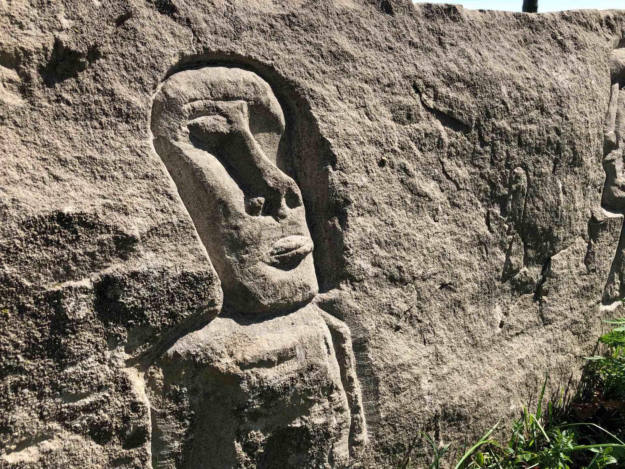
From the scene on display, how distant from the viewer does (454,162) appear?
1.85m

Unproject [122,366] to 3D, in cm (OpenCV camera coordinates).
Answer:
(-42, 30, 126)

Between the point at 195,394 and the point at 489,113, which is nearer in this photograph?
the point at 195,394

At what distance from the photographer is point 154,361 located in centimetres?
133

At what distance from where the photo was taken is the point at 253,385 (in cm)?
142

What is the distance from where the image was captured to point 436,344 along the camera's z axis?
1802 millimetres

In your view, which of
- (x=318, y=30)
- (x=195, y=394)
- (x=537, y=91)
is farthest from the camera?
(x=537, y=91)

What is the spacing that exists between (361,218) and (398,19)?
2.14 ft

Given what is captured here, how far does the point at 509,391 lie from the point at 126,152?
5.03 feet

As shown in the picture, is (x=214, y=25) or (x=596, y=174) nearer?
(x=214, y=25)

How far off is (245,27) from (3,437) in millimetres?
1121

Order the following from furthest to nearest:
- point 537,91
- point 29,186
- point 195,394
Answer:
point 537,91
point 195,394
point 29,186

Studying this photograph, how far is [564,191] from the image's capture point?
2148 mm

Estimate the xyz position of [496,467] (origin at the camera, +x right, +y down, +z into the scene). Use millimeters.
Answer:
(611, 772, 1868)

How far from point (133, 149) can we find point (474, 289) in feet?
3.93

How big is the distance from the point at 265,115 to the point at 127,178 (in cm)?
43

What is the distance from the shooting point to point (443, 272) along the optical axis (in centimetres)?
182

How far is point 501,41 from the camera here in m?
1.98

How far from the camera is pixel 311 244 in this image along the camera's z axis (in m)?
1.58

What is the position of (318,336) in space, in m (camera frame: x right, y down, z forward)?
(0.02, 0.28, 1.54)

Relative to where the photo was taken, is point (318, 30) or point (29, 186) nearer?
point (29, 186)

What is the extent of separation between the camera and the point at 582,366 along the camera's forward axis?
90.7 inches

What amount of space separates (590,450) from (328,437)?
3.59ft
